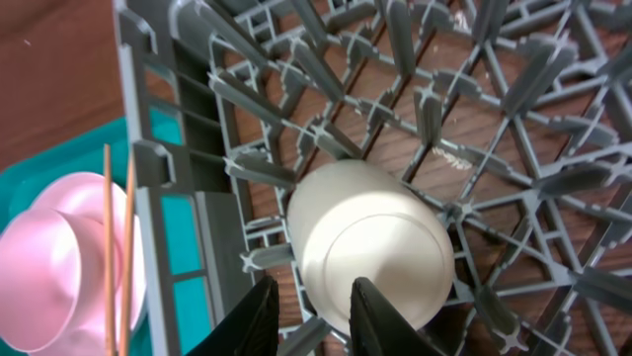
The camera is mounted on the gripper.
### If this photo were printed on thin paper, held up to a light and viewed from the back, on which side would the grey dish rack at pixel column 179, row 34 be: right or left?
right

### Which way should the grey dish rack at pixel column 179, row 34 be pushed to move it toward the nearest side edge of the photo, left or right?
left

